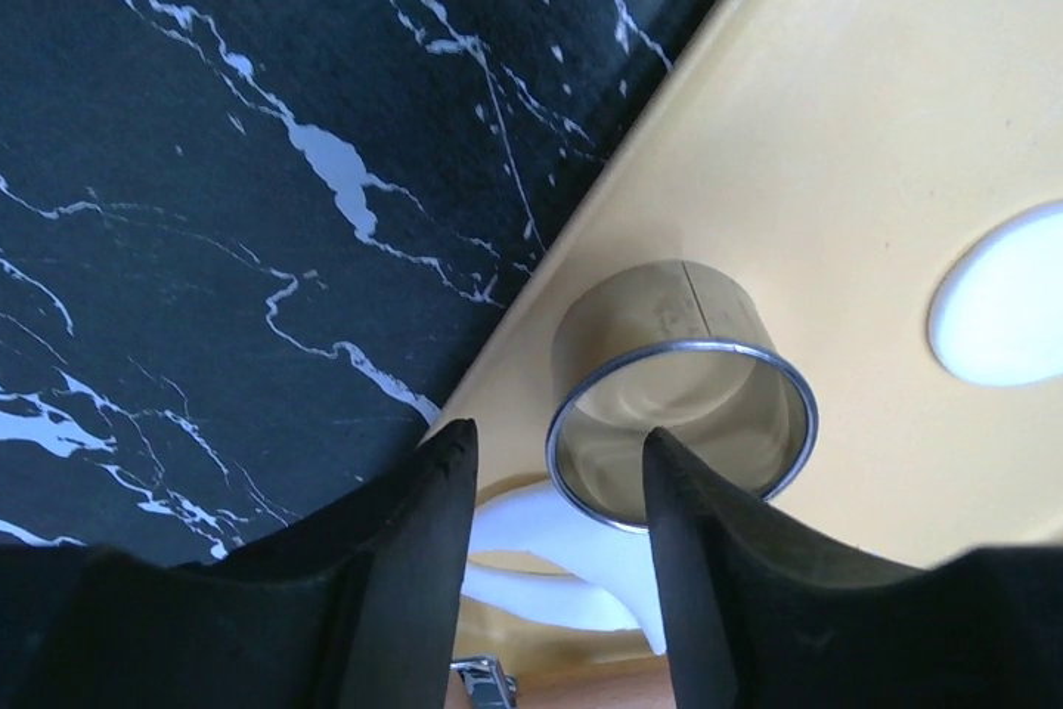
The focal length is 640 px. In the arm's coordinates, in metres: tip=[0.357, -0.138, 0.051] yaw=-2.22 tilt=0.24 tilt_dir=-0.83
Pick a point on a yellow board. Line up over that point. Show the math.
Yellow board: at (858, 129)
Going straight down, the gripper lands at: (557, 436)
Error right in the image ≈ 0.065 m
Error up in the image ≈ 0.063 m
Image right, in the arm's axes = (cos(yaw), sin(yaw)) = (cos(-2.22), sin(-2.22)) = (-0.605, -0.797)
Image up, in the arm's axes = (-sin(yaw), cos(yaw)) = (0.797, -0.605)
Move = error right · image right + error up · image up = 0.065 · (-0.605, -0.797) + 0.063 · (0.797, -0.605) = (0.011, -0.090) m
Goal = tip + move = (0.357, -0.138) + (0.011, -0.090) = (0.368, -0.228) m
Distance to move = √(0.011² + (-0.090)²) = 0.091 m
Lined up to begin with (within 0.02 m)? 0.091 ≥ 0.02, so no
